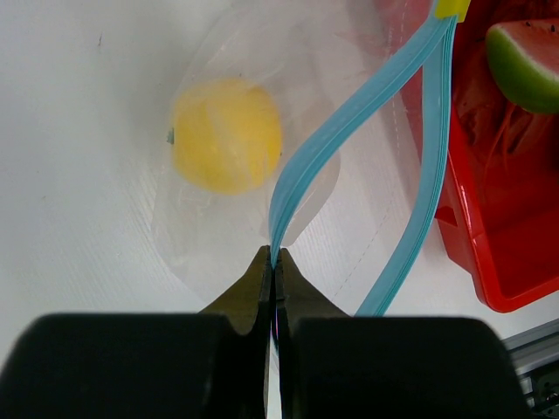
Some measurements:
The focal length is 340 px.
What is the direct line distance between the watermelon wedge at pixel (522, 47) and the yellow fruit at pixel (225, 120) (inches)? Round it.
About 8 in.
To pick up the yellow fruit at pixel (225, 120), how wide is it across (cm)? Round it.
Something like 8 cm.
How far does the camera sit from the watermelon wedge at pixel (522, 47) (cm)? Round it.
22 cm from the camera.
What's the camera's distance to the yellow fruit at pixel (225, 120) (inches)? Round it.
The depth is 10 in.
